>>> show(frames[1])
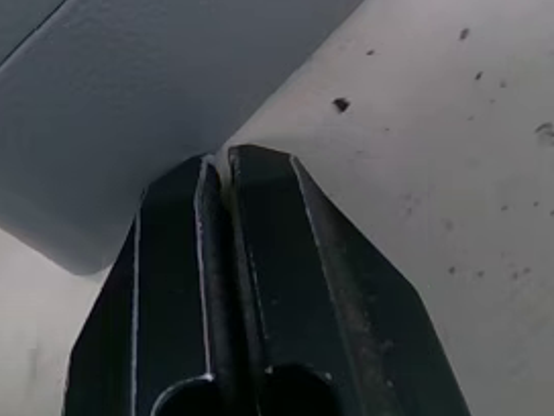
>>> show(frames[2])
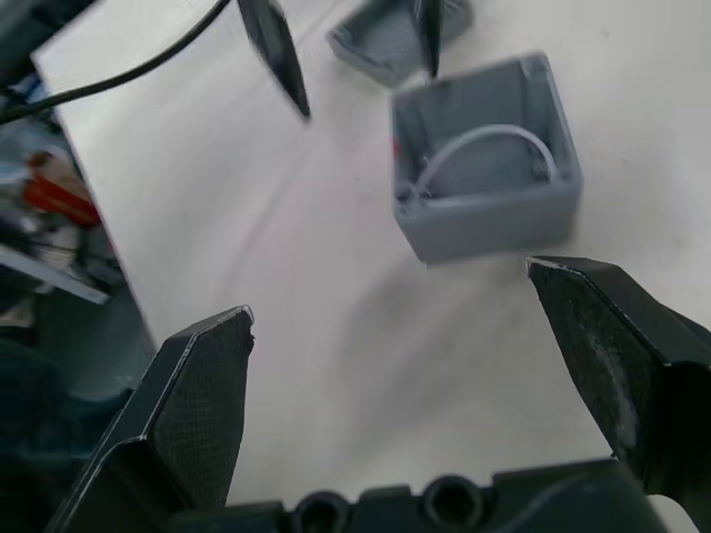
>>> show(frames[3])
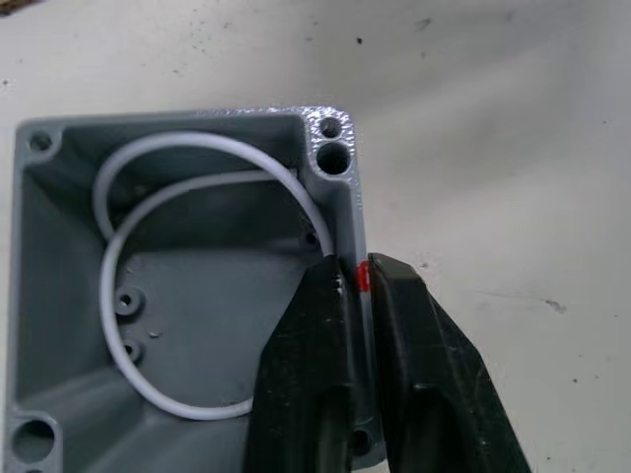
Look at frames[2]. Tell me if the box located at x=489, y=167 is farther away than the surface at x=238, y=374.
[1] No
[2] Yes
2
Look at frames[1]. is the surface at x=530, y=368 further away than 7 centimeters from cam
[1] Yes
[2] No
1
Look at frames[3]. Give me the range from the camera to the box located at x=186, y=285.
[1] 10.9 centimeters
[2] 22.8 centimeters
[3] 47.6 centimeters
1
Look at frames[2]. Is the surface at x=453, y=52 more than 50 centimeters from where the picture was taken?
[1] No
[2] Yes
1
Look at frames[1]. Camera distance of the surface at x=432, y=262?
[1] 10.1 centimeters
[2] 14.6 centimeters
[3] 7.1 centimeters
1
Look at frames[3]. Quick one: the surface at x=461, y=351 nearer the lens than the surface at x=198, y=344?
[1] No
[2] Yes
2
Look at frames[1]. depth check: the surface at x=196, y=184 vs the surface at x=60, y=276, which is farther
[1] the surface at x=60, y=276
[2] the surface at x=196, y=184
1
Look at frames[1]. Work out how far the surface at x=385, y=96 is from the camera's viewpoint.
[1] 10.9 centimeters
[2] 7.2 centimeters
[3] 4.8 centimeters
1
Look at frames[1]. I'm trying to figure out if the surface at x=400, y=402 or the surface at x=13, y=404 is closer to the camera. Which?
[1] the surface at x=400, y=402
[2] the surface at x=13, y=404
1
